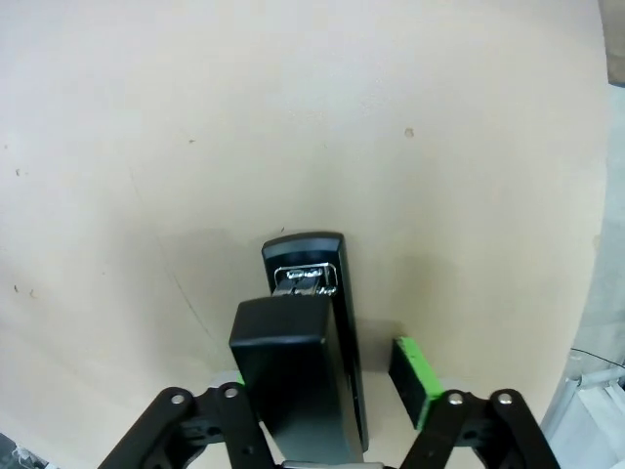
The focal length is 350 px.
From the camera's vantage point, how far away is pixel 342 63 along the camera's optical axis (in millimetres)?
122

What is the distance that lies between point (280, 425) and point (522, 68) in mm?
160

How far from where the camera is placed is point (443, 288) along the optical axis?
0.470 ft

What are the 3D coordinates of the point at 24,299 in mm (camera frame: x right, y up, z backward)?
(-194, -39, -180)

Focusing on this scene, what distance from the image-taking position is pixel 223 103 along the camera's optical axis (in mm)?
131

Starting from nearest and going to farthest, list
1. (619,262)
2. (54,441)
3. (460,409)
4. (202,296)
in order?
(460,409)
(202,296)
(54,441)
(619,262)

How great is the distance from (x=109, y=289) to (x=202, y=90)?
11.2 cm

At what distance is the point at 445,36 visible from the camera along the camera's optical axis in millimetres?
114

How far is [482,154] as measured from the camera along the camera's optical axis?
0.126 metres

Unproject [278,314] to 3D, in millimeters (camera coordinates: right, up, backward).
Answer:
(-9, -19, -92)

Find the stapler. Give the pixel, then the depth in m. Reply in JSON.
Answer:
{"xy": [298, 323], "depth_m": 0.088}

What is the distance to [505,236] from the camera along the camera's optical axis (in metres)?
0.134

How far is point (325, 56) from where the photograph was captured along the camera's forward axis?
122mm

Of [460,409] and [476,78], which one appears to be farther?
[476,78]

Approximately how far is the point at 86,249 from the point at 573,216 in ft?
0.776

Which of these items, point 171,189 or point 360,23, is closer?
point 360,23

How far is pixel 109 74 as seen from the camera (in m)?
0.132

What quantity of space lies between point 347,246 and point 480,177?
0.061 meters
